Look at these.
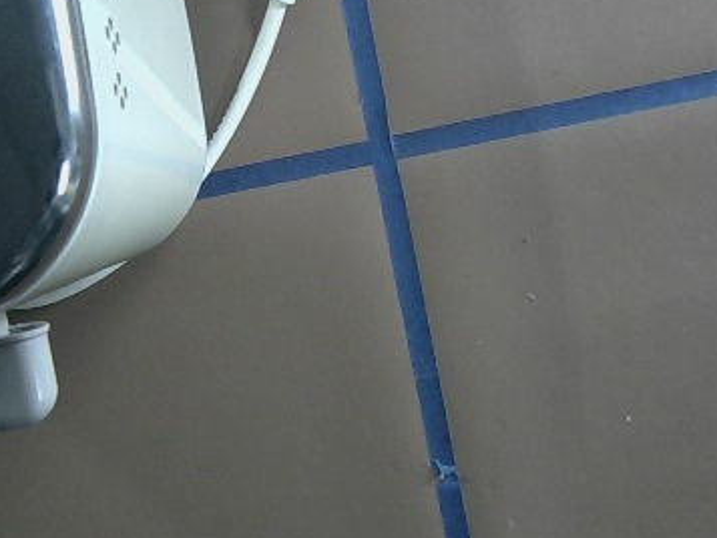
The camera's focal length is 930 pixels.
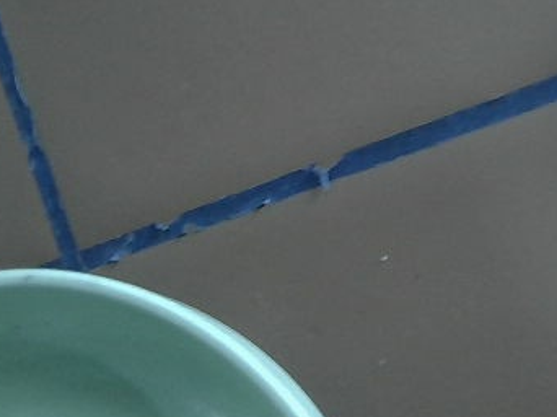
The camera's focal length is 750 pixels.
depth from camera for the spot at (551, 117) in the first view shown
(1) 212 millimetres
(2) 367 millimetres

(2)

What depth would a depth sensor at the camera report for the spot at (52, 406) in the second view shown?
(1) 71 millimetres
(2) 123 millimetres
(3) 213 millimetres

(3)

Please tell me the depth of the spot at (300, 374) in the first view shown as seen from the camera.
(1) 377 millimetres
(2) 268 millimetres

(1)

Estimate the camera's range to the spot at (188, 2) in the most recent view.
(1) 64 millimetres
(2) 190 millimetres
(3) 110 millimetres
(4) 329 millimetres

(4)

